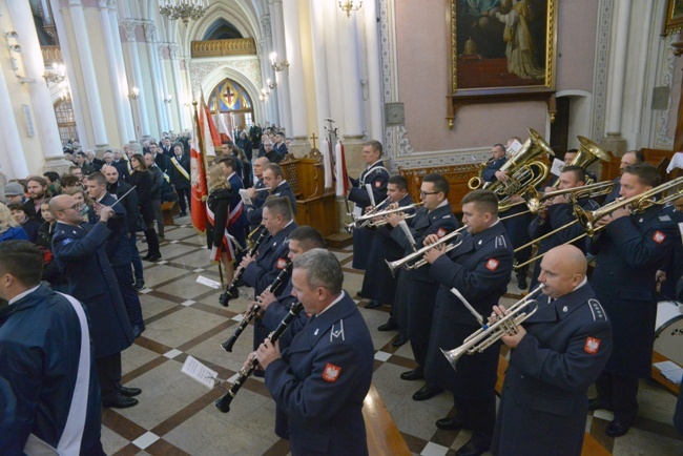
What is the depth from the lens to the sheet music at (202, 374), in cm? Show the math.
Edges: (183, 362), (217, 383)
Real size across the view ≈ 23.2 cm
Size in pixels = √((217 − 183)² + (383 − 362)²) = 40 px
Focal length ≈ 440 px
Depth = focal length × real size / size in pixels = 440 × 23.2 / 40 = 255.2 cm
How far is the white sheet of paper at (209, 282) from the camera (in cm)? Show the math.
Edges: (196, 278), (220, 286)
Real size across the view ≈ 21.2 cm
Size in pixels = √((220 − 196)² + (286 − 278)²) = 25 px
Depth = focal length × real size / size in pixels = 440 × 21.2 / 25 = 373.1 cm
